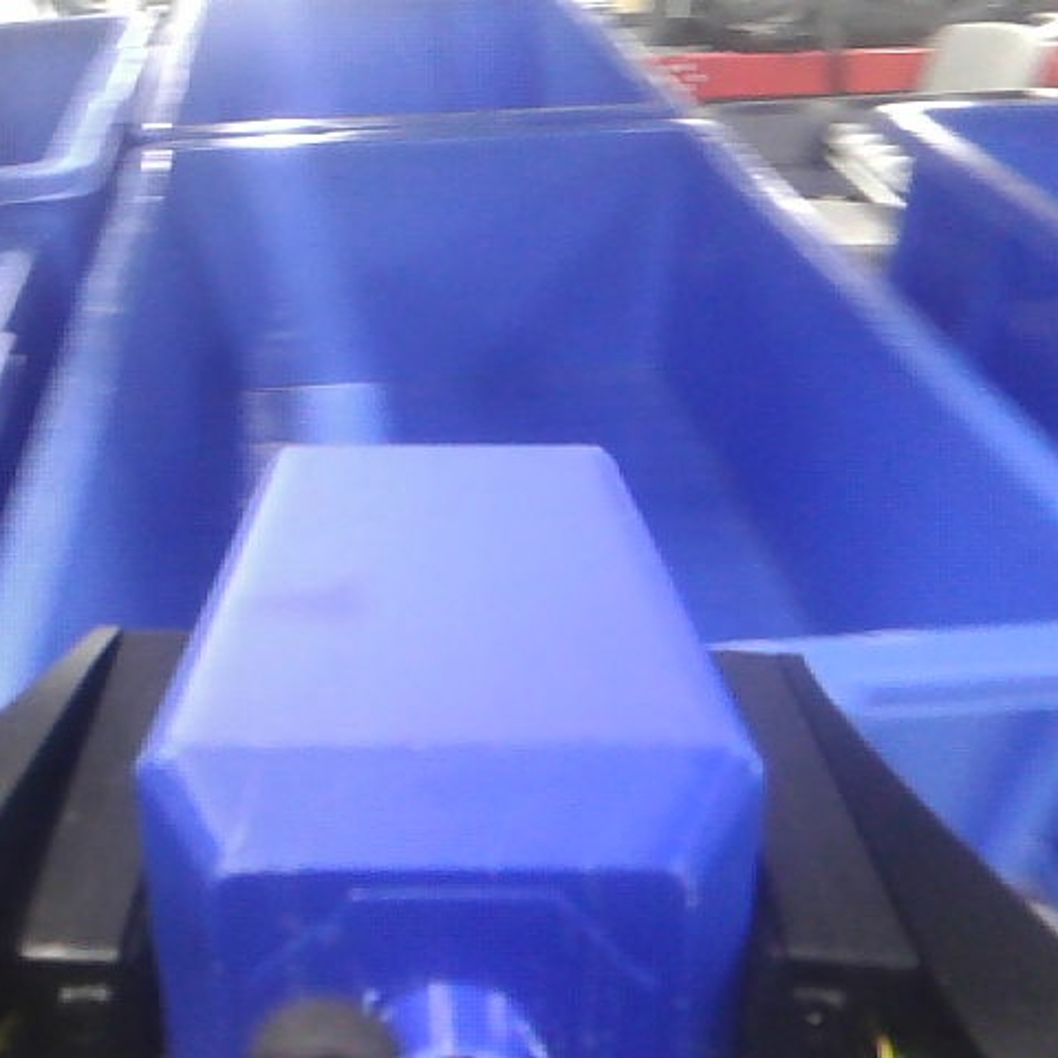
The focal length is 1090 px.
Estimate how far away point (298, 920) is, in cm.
6.7
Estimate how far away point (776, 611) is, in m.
0.537
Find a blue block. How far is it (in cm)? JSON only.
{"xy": [448, 759], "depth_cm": 7.6}
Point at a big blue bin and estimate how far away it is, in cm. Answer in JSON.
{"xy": [1021, 252], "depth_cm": 55.5}
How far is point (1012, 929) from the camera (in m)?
0.072
